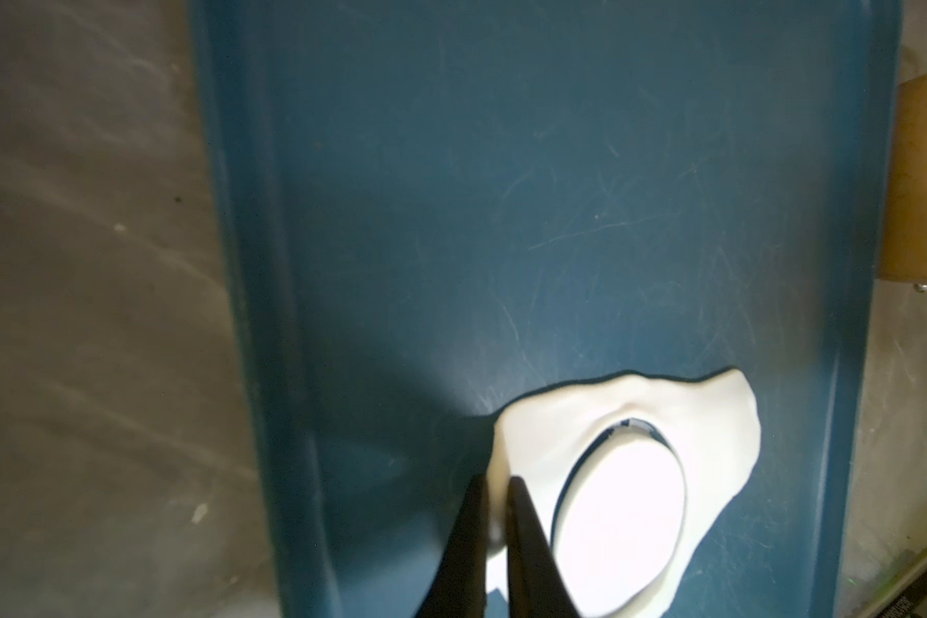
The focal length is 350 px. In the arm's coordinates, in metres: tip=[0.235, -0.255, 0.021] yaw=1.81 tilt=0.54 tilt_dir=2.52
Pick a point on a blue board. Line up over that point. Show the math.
Blue board: pixel (531, 194)
Where the gripper would land: (478, 473)
Offset right in the picture ≈ 0.017 m
Offset up in the picture ≈ 0.077 m
Picture right, in the arm's axes = (cos(yaw), sin(yaw)) = (cos(1.81), sin(1.81)) = (-0.237, 0.972)
Picture up, in the arm's axes = (-sin(yaw), cos(yaw)) = (-0.972, -0.237)
Move = offset right × picture right + offset up × picture up = 0.017 × (-0.237, 0.972) + 0.077 × (-0.972, -0.237) = (-0.079, -0.002) m
New position = tip + move = (0.235, -0.255) + (-0.079, -0.002) = (0.156, -0.257) m
Length of the move = √((-0.079)² + (-0.002)²) = 0.079 m
Lined up to begin with (within 0.02 m)? 0.079 ≥ 0.02, so no
